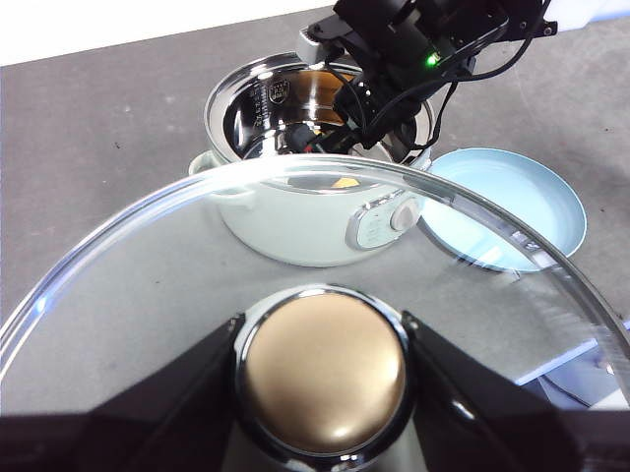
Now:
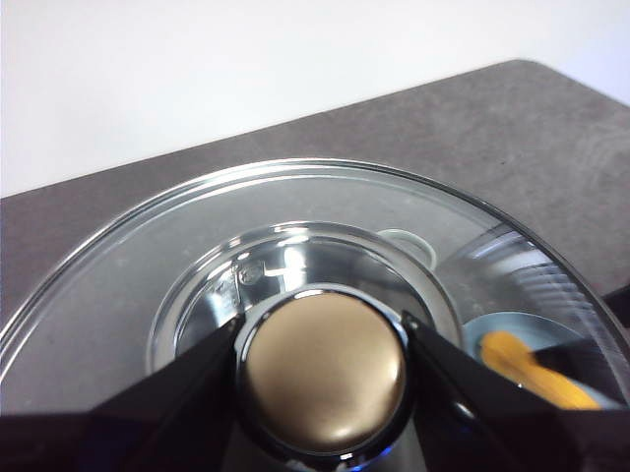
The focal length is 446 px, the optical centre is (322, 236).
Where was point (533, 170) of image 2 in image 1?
[530, 58]
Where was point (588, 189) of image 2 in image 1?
[576, 76]
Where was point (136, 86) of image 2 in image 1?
out of view
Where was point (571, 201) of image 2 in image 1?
[559, 83]
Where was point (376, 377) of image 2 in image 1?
moved
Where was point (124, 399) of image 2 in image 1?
on the gripper
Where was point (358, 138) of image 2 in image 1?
hidden
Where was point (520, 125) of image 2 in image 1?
hidden
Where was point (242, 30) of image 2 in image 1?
out of view
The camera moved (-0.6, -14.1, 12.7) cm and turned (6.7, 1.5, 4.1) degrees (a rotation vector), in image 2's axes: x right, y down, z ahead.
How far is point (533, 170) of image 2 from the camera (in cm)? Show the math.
Same point in image 1: (530, 58)
Lens distortion: small
Corrected for the turn = (530, 58) rotated by (-6.7, -1.5, -4.1) degrees = (497, 105)
Disparity in y = 105 - 170 = -65 px
Pixels from centre = 105 - 236 = -131 px
Depth = (focal length * move down - pixels from centre * move ahead) / disparity = (446 * (-14.1) - (-131) * 12.7) / (-65) = (-6288.6 - (-1663.7)) / (-65) = -4624.9 / (-65) = 71.2 cm
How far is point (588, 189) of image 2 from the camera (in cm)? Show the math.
Same point in image 1: (576, 76)
Lens distortion: small
Corrected for the turn = (576, 76) rotated by (-6.7, -1.5, -4.1) degrees = (542, 118)
Disparity in y = 118 - 189 = -71 px
Pixels from centre = 118 - 236 = -118 px
Depth = (focal length * move down - pixels from centre * move ahead) / disparity = (446 * (-14.1) - (-118) * 12.7) / (-71) = (-6288.6 - (-1498.6)) / (-71) = -4790 / (-71) = 67.5 cm
